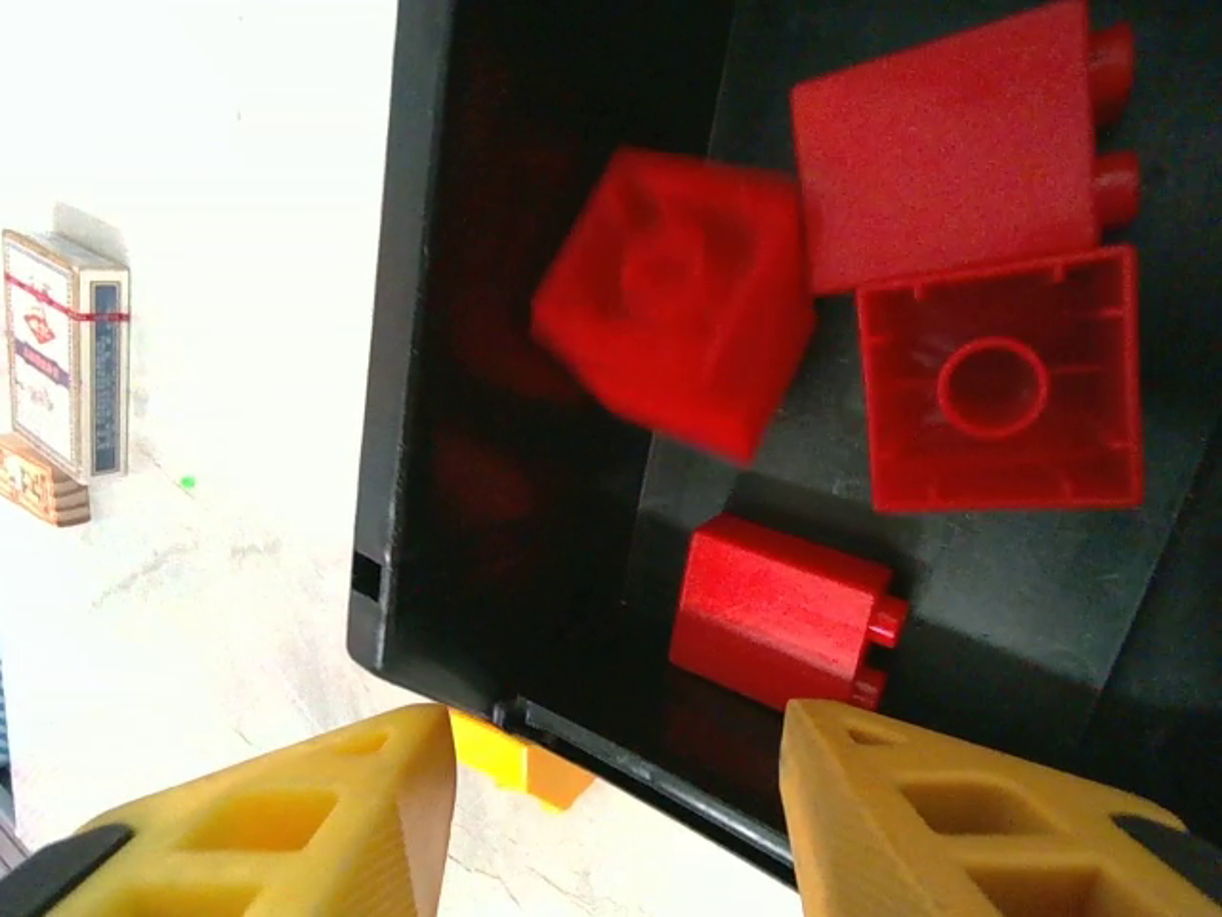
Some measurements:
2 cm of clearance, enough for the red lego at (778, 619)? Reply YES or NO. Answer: NO
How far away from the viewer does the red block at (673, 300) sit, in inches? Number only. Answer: 4.9
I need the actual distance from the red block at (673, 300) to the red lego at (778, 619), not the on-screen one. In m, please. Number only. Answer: 0.067
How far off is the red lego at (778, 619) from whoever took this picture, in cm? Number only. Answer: 14.8
